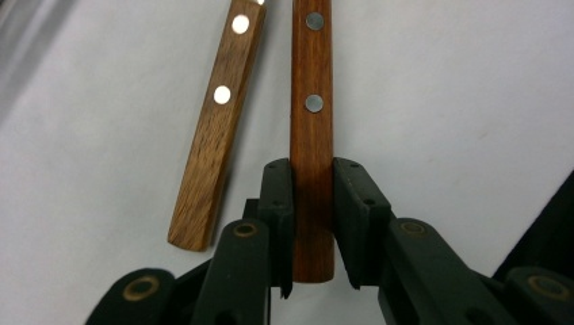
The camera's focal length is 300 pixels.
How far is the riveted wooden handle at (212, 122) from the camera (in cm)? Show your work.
Physical size ≈ 1.4 cm
Opposite edges: (199, 119), (235, 128)
Size in the image = √((235 − 199)² + (128 − 119)²) = 37 px
Distance = focal length × physical size ÷ size in the image = 300 × 1.4 ÷ 37 = 11.4 cm
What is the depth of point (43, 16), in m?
0.128
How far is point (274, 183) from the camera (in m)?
0.082
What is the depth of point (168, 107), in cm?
12.4
